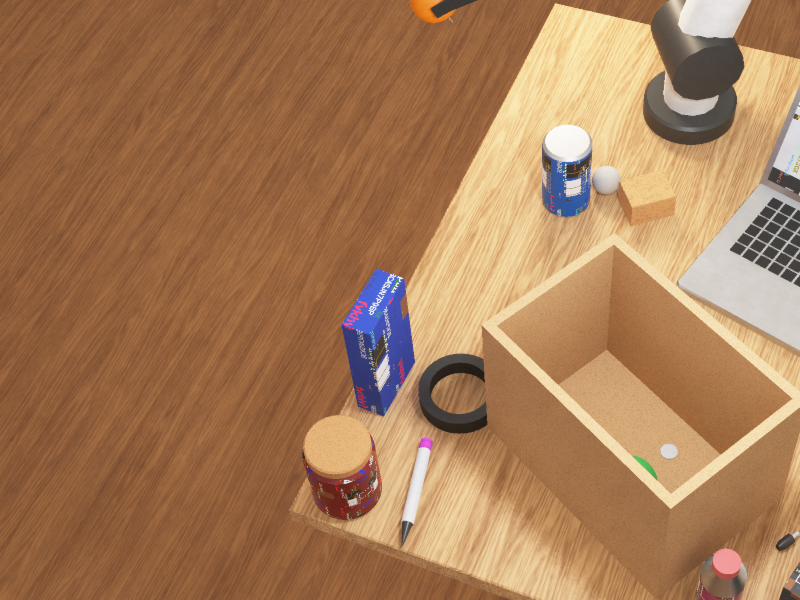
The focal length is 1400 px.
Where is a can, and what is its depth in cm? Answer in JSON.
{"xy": [566, 170], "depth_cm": 185.2}
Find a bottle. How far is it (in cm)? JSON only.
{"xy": [722, 577], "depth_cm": 150.9}
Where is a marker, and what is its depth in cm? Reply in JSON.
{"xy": [415, 487], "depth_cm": 168.8}
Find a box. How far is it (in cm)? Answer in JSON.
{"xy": [379, 342], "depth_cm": 166.1}
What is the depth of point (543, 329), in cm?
164.7
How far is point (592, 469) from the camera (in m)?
1.535
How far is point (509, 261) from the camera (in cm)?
189.7
